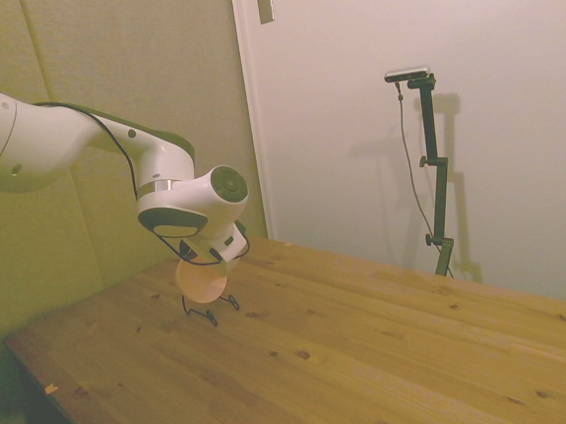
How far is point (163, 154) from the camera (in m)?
0.639
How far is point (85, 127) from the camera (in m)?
0.519
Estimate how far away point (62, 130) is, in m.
0.476
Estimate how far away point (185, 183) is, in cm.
61.6
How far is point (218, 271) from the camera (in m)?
0.796
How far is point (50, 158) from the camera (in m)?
0.454
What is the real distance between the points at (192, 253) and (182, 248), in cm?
3.1
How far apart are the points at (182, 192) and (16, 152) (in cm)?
23.3
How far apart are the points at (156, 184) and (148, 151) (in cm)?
6.7
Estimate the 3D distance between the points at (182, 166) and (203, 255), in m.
0.231
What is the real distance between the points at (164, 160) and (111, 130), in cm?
9.5
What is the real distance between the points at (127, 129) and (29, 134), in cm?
17.3
